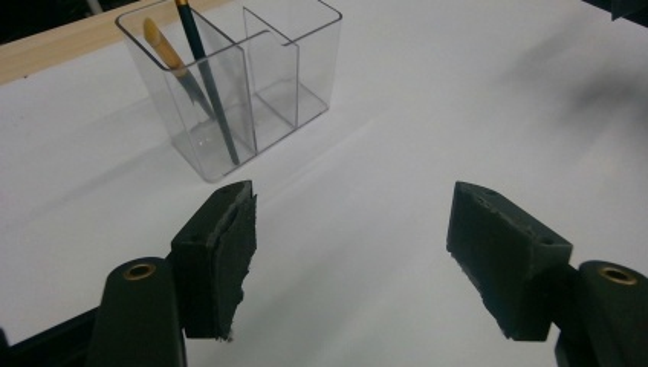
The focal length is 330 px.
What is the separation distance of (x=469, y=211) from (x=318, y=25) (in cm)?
20.1

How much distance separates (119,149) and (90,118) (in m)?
0.044

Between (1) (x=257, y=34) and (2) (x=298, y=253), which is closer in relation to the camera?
(1) (x=257, y=34)

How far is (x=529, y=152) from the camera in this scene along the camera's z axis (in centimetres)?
29.1

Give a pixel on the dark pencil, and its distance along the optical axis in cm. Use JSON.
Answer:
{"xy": [207, 84], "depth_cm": 17.9}

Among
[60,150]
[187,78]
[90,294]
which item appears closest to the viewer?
[187,78]

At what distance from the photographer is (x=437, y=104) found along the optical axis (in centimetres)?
31.3

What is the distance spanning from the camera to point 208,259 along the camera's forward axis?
6.7 centimetres

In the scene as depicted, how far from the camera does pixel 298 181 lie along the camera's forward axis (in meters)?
0.253

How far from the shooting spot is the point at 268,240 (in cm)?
22.5

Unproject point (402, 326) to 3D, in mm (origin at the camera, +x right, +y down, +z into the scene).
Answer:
(48, 87, 203)

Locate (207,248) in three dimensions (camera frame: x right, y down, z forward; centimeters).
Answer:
(-2.4, 1.3, 6.7)

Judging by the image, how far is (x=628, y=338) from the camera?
0.161 ft

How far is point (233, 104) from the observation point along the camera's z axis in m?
0.203

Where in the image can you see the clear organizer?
[237,84]

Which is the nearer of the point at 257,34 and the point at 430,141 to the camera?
the point at 257,34

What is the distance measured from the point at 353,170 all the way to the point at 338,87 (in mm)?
95

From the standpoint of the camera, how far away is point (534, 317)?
70mm

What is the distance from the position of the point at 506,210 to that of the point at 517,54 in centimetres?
37.1
